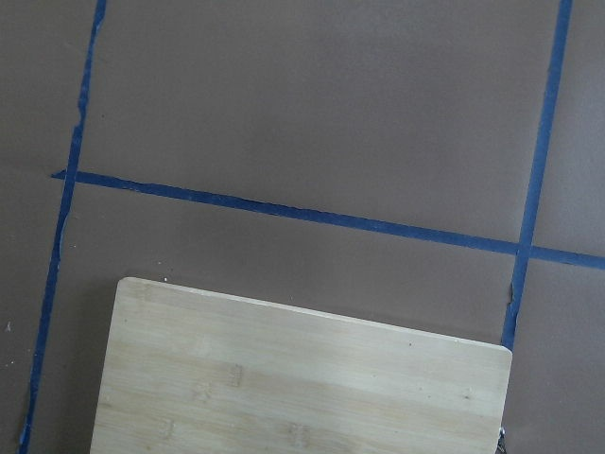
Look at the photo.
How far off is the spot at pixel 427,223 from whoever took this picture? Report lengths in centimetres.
I'd say 37.4 centimetres.
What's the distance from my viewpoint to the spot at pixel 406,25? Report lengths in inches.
Roughly 15.0 inches.
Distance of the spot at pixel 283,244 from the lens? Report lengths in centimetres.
I'd estimate 38.4 centimetres.
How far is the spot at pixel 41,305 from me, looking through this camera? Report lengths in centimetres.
It's roughly 39.9 centimetres from the lens.
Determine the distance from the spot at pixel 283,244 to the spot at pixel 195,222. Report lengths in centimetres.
About 8.1 centimetres.
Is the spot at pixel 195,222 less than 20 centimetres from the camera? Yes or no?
no
